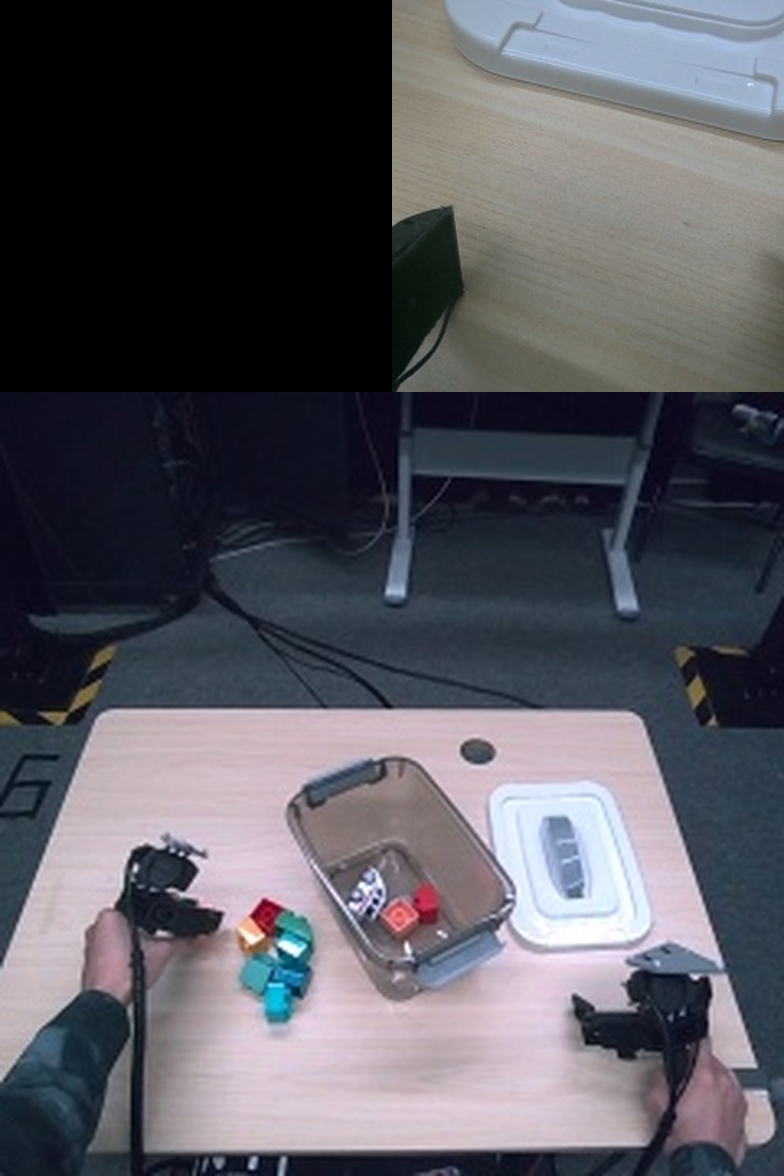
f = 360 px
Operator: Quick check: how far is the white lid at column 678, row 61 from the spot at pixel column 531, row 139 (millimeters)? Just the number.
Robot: 57
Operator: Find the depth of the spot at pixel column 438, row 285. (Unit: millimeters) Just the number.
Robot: 74
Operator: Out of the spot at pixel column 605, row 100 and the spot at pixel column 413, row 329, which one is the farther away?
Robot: spot at pixel column 605, row 100
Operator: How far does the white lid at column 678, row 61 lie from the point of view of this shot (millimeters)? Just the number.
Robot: 121
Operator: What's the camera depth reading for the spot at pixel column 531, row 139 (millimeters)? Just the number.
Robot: 119
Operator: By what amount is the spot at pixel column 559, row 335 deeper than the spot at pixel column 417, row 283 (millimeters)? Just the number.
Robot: 23
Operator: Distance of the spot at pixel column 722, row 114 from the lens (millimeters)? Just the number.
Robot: 114
